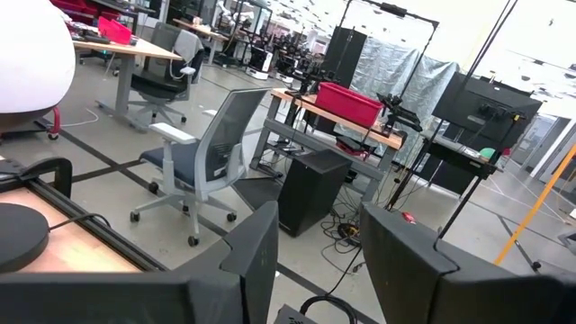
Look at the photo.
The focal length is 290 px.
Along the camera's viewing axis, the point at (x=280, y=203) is 7 feet out.
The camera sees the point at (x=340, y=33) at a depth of 14 feet.
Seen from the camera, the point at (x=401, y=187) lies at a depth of 9 feet.
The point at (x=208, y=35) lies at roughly 17 feet from the camera.
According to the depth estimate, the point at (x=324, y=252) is 7 feet from the camera.
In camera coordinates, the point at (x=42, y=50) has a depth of 1 foot.
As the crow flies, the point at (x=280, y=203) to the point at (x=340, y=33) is 10 feet.
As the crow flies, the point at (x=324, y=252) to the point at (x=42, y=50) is 7 feet.
